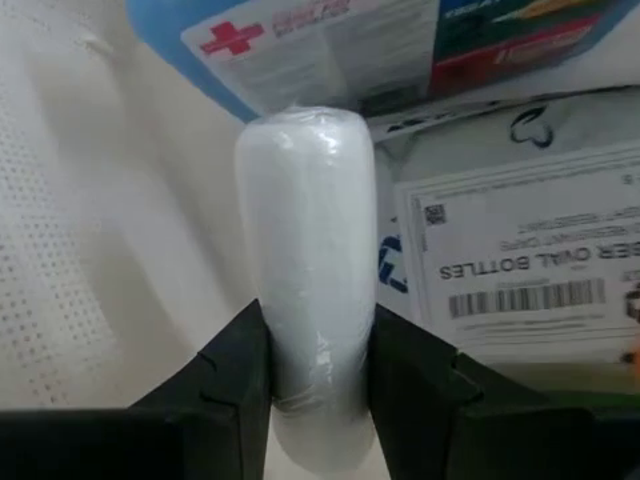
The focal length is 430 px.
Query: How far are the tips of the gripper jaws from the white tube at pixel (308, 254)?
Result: 3.4 cm
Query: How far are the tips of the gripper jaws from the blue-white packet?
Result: 8.8 cm
